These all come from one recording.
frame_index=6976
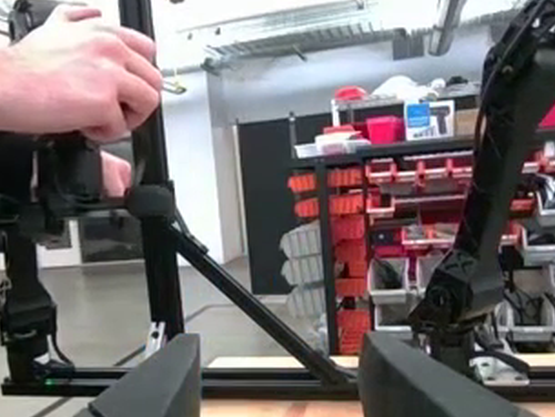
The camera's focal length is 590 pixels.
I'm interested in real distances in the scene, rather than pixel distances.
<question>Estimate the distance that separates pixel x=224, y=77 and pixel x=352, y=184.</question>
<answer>~3.21 m</answer>
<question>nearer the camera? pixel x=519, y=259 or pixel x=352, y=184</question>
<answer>pixel x=519, y=259</answer>
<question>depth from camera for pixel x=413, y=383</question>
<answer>~0.08 m</answer>
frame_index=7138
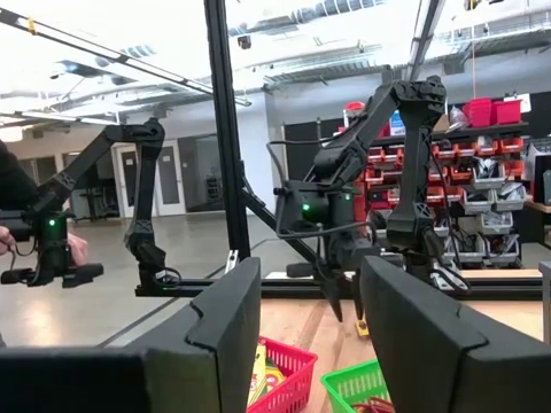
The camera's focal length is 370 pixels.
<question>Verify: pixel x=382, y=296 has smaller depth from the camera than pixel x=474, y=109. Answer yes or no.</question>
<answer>yes</answer>
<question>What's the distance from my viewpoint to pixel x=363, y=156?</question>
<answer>~0.59 m</answer>
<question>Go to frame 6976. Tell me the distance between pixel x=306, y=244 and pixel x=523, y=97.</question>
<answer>~2.27 m</answer>
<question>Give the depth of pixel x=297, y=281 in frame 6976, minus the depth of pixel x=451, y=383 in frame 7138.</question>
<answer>2.83 m</answer>
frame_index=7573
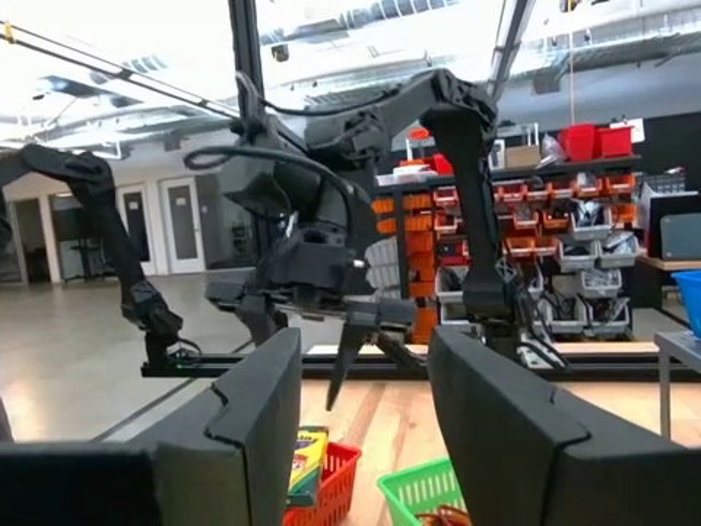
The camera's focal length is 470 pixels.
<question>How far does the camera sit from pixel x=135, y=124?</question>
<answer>~4.95 m</answer>
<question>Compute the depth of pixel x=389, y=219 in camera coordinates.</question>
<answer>~2.83 m</answer>
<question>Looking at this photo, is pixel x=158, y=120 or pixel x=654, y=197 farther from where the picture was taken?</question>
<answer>pixel x=158, y=120</answer>
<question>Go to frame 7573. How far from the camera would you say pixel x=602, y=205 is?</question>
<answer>~2.10 m</answer>
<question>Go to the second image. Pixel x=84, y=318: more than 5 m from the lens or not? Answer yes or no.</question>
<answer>no</answer>
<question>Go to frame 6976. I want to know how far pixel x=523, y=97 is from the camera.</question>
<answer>~0.62 m</answer>
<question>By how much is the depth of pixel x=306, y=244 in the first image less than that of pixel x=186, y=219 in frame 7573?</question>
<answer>2.23 m</answer>
